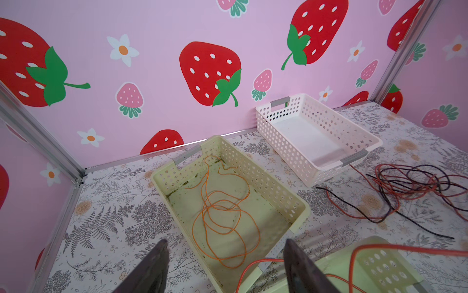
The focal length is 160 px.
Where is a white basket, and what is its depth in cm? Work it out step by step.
Location: (316, 139)
Edges: (282, 158), (335, 111)
Span in the image = sqrt((335 - 282)^2 + (158 - 111)^2) = 71 px
True span ≈ 22.4 cm
Depth = focal length * true span / span in the image = 160 * 22.4 / 71 = 50.5 cm
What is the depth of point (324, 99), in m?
0.657
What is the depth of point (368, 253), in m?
0.284
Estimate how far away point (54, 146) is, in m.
0.462
